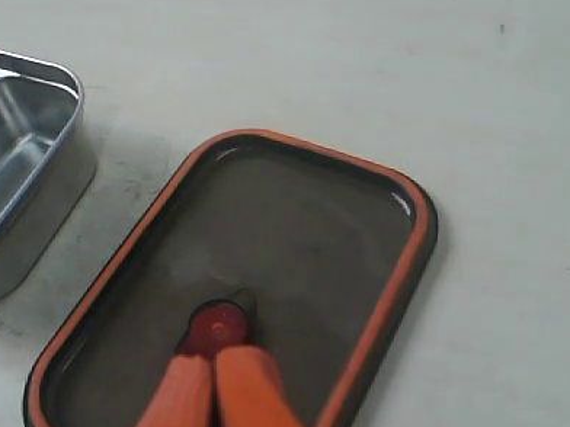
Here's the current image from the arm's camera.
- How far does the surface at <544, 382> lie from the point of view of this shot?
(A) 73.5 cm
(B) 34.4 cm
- B
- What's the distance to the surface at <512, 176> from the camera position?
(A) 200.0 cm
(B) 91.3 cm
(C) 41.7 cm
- C
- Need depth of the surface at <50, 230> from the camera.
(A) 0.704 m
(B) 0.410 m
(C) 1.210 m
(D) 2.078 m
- B
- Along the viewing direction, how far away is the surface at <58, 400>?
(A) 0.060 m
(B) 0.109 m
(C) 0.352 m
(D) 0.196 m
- C
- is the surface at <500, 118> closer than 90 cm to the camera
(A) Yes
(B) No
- A
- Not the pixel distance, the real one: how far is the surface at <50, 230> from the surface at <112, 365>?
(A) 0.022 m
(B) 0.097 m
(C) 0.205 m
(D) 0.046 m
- B
